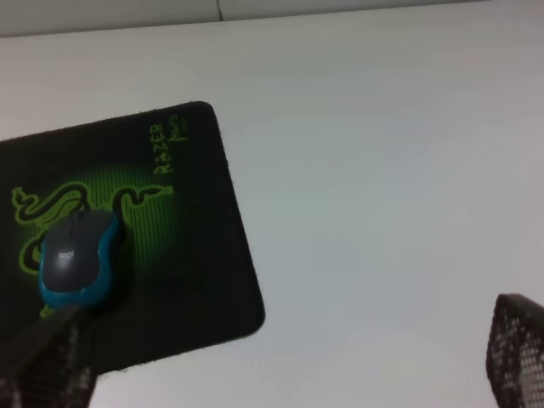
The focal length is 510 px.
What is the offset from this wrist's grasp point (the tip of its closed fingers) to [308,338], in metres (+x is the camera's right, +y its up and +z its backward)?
(0.023, -0.065, -0.255)

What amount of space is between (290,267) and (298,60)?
0.877ft

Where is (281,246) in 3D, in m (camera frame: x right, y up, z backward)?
(0.010, -0.033, -0.426)

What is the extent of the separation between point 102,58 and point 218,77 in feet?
0.488

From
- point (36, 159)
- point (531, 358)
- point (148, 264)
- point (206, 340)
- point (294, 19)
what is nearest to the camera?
point (531, 358)

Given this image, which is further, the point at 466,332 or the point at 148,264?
the point at 148,264

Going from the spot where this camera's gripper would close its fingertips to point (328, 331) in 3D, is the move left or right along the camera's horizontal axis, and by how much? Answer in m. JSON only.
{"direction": "right", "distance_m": 0.038}

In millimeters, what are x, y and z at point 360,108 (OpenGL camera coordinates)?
(92, 100, -520)

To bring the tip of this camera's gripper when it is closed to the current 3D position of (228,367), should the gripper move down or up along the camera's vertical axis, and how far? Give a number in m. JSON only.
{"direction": "down", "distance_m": 0.083}

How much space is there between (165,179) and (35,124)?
173mm

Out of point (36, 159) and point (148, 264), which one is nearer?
point (148, 264)

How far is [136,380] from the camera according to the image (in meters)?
0.367

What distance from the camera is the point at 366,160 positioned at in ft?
1.565

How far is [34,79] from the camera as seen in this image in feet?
1.945

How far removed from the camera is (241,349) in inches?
14.72

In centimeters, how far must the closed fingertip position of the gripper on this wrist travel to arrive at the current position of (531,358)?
5.0

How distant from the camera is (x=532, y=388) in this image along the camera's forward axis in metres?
0.101

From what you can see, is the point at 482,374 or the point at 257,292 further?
the point at 257,292

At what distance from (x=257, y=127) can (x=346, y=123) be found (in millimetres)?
89

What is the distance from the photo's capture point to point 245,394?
354 millimetres

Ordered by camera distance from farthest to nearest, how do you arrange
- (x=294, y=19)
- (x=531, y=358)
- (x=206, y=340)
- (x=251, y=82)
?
(x=294, y=19)
(x=251, y=82)
(x=206, y=340)
(x=531, y=358)

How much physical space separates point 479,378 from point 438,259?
9.5cm

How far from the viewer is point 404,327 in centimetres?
37.4

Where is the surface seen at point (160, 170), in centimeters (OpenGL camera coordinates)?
(-10.5, 3.5, -48.8)

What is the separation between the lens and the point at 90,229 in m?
0.411

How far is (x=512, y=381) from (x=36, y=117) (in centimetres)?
54.9

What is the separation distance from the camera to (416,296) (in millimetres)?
388
